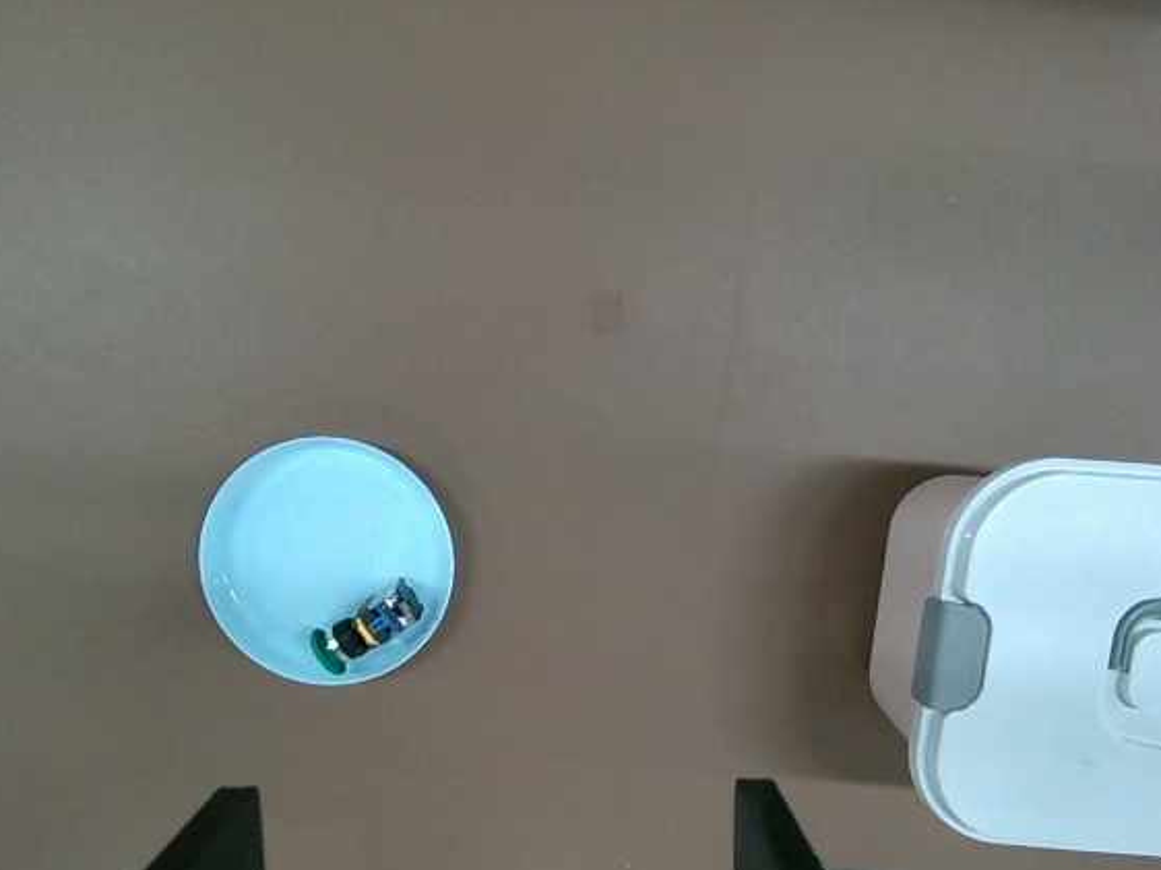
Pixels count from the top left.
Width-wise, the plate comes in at 18.7 cm.
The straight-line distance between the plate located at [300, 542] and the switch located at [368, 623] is 8.3 cm.
